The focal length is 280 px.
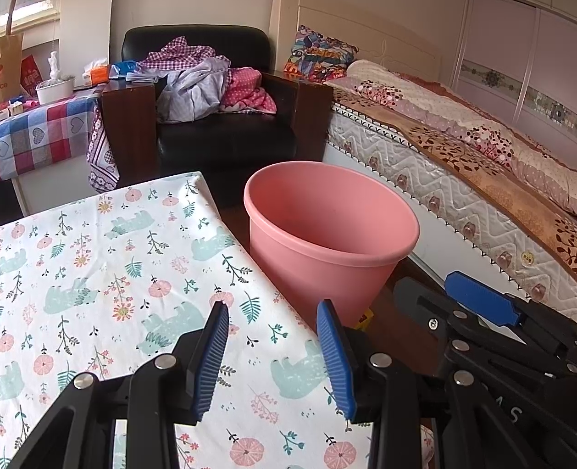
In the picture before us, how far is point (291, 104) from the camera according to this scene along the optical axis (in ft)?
3.579

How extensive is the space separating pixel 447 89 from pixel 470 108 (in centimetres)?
48.5

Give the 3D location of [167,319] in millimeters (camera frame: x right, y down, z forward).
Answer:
(-106, 75, 224)

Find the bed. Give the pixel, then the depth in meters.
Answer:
(483, 182), 0.692 meters

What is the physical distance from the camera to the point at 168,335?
0.696ft

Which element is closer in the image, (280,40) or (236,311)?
(236,311)

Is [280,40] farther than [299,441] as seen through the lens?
Yes

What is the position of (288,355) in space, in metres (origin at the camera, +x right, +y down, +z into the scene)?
(0.001, 0.096, 0.210)

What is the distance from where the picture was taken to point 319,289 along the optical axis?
0.980ft

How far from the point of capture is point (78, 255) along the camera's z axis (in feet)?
0.838

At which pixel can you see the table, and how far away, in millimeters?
(47,283), 215 millimeters

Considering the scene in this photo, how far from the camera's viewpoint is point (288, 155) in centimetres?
114.6

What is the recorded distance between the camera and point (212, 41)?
116.2cm

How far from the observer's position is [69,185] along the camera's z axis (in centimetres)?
79.8

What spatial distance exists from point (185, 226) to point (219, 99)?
883 mm

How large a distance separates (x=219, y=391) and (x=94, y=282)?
0.169 meters

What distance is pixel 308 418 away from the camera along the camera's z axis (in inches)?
6.74

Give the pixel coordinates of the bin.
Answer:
[328, 247]

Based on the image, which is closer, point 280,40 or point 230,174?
point 230,174

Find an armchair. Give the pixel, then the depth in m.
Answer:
(226, 142), 0.988 m

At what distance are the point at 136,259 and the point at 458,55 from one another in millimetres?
3404
